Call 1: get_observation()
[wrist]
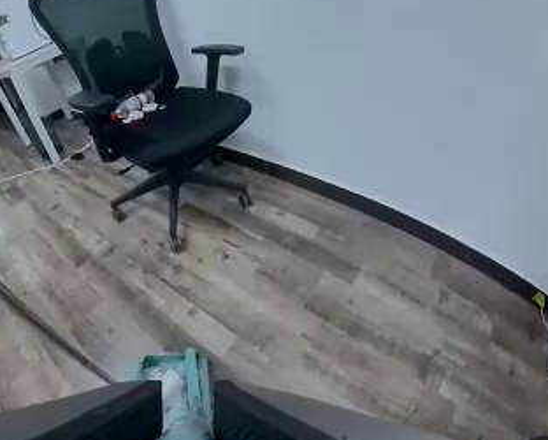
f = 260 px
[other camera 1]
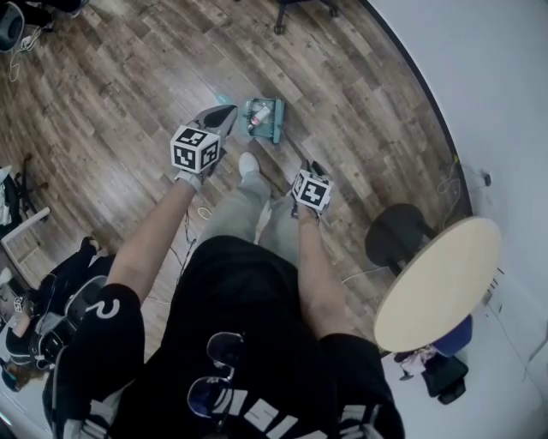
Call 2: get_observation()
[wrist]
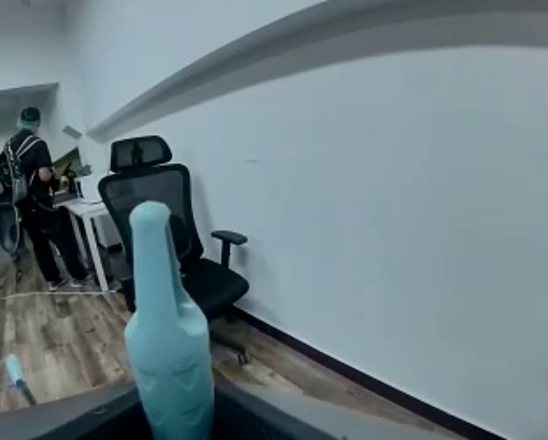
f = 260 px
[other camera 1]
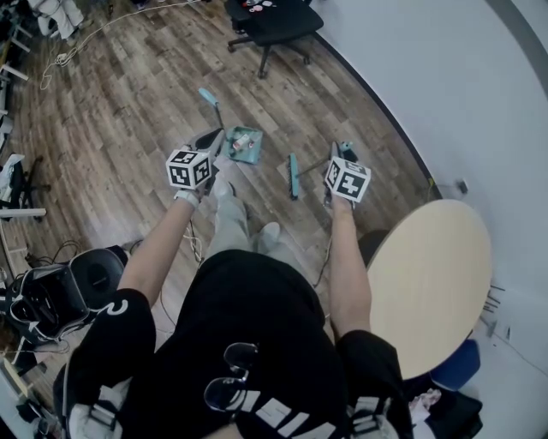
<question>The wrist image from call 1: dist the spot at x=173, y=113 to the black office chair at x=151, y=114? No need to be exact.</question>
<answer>3 inches</answer>
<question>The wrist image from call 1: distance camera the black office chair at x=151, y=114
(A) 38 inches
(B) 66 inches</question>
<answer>A</answer>
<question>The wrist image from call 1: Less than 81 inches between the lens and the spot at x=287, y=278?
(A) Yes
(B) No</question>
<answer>A</answer>
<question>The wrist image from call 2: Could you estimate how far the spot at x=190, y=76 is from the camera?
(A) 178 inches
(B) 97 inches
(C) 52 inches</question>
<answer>C</answer>
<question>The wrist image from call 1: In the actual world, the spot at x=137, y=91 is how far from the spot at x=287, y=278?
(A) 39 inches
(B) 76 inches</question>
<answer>A</answer>
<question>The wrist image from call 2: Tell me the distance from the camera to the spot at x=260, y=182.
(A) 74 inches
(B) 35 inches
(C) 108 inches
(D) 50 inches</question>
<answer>D</answer>
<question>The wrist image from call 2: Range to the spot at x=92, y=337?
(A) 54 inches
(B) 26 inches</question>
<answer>A</answer>
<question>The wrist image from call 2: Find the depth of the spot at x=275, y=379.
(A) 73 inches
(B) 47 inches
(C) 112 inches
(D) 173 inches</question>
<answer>B</answer>
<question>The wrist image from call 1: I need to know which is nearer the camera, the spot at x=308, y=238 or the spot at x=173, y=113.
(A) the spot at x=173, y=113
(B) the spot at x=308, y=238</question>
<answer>A</answer>
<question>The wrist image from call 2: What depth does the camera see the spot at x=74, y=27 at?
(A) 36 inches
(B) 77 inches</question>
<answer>B</answer>
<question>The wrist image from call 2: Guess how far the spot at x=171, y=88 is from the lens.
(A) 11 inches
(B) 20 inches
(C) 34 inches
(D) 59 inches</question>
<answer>D</answer>
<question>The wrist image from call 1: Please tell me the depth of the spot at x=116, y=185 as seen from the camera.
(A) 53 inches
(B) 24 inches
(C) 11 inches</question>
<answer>A</answer>
